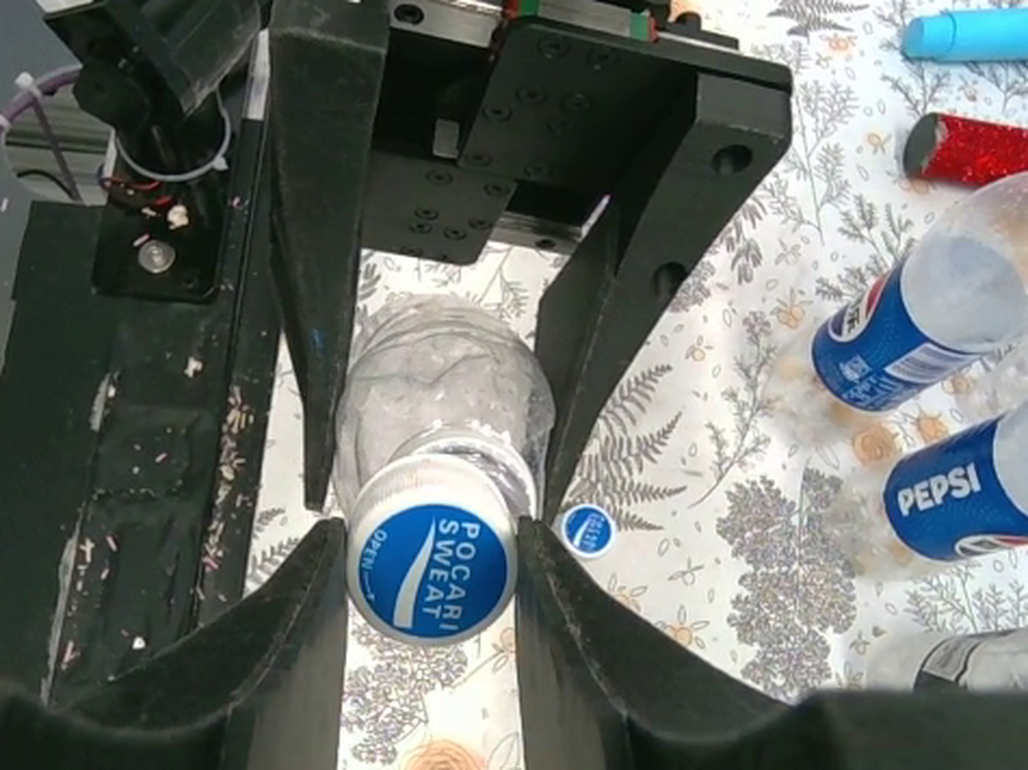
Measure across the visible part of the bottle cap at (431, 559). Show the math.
True size ≈ 3.2 cm
Edges: (431, 455), (431, 645)
Size in the image = 645 − 455 = 190 px
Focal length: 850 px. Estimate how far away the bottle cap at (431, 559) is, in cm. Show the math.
Depth = focal length × true size ÷ size in the image = 850 × 3.2 ÷ 190 = 14.3 cm
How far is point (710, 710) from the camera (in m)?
0.071
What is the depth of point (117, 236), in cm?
48.2
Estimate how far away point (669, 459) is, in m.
0.477
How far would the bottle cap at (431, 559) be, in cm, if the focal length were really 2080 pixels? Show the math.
Depth = focal length × true size ÷ size in the image = 2080 × 3.2 ÷ 190 = 35.0 cm
